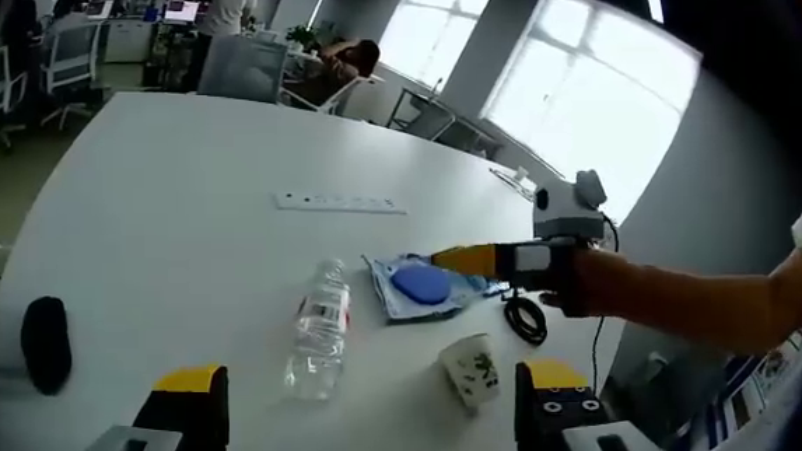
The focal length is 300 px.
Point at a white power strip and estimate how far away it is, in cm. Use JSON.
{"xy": [339, 202], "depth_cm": 57.3}
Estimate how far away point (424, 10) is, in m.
3.223
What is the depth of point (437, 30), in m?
3.121
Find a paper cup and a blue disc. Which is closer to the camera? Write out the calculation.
Paper cup: pixel (472, 371), depth: about 30.5 cm
Blue disc: pixel (421, 282), depth: about 46.1 cm
Depths: 30.5 < 46.1
Closer to the camera: paper cup
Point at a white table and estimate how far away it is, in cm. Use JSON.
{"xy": [196, 213], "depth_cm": 38.6}
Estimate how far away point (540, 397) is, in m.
0.076
